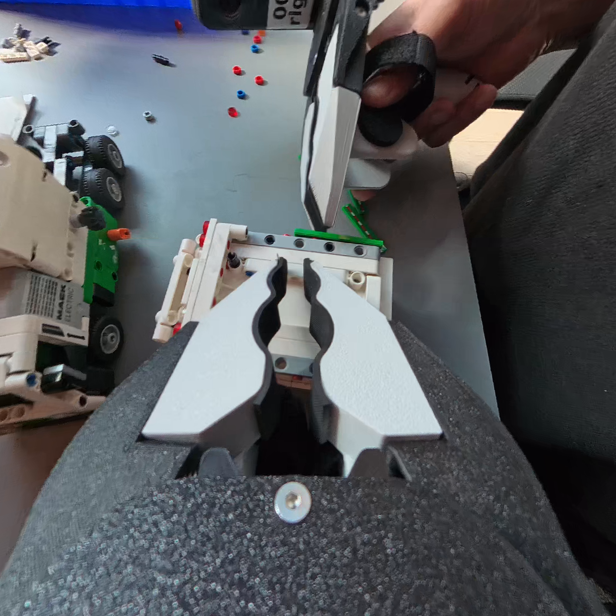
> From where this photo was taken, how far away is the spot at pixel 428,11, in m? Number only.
0.153
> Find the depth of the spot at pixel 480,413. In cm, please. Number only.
7.1
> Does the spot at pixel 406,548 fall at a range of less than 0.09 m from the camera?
yes
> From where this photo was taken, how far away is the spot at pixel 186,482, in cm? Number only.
5.3
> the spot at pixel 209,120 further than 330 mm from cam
no
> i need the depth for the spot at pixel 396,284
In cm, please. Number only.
21.2
